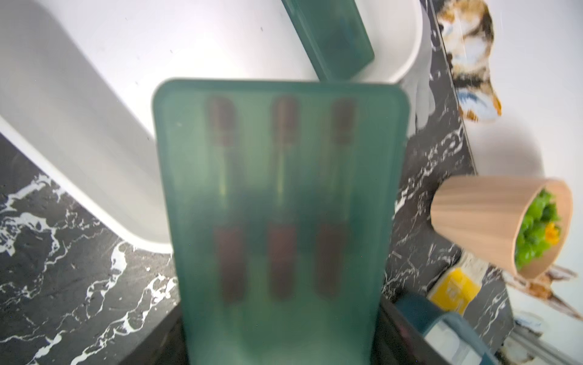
Question: What's the distance to the spot at pixel x=451, y=252 from the camera position? Report lengths in cm. Reply in plain English.
Answer: The camera sees the spot at pixel x=451, y=252 at a depth of 41 centimetres.

Question: Tell me which of the spot at pixel x=404, y=186 and the spot at pixel x=406, y=49 sits nearer to the lens. Reply in plain English.
Answer: Comparing the spot at pixel x=404, y=186 with the spot at pixel x=406, y=49, the nearer to the camera is the spot at pixel x=406, y=49.

Question: Please determine whether the spot at pixel x=55, y=202 is closer to the camera than the spot at pixel x=432, y=105.
Answer: Yes.

Question: Need the farther of the spot at pixel x=474, y=35 and the spot at pixel x=73, y=346 from the camera. Reply in plain English.
Answer: Measured from the camera, the farther of the spot at pixel x=474, y=35 and the spot at pixel x=73, y=346 is the spot at pixel x=474, y=35.

